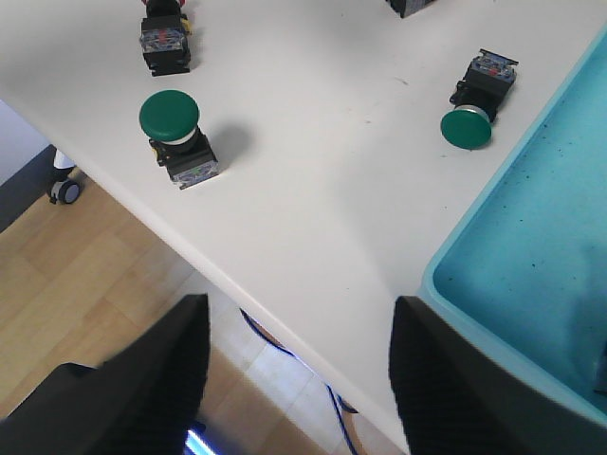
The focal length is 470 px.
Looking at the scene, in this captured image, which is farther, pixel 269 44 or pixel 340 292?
pixel 269 44

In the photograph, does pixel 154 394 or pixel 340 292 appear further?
pixel 340 292

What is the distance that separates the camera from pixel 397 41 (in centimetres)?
42.4

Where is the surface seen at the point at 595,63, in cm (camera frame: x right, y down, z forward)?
(25.2, -13.1, 40.3)

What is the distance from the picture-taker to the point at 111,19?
43.0 centimetres

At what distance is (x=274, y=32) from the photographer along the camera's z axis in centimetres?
42.6

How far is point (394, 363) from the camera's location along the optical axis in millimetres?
113

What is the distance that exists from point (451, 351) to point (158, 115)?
26.0 cm

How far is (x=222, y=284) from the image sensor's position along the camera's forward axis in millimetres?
340

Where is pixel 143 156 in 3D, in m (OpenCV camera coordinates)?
(-0.126, -0.048, 0.376)

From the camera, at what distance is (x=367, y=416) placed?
31.0cm

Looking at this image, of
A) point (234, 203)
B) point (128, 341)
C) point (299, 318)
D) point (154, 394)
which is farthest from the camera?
point (128, 341)

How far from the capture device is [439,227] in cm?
35.1

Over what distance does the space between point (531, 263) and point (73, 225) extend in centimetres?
112.5

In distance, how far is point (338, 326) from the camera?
1.062 feet

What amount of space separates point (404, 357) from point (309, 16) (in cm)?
39.5

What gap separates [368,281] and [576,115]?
0.22m

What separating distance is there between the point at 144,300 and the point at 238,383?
0.30 meters

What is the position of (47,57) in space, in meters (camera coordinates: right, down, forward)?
(-0.222, -0.140, 0.414)

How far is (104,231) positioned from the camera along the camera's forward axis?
46.36 inches

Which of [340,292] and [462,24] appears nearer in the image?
[340,292]

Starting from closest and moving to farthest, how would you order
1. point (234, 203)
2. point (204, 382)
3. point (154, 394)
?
1. point (154, 394)
2. point (204, 382)
3. point (234, 203)

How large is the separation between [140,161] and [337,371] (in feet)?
0.72
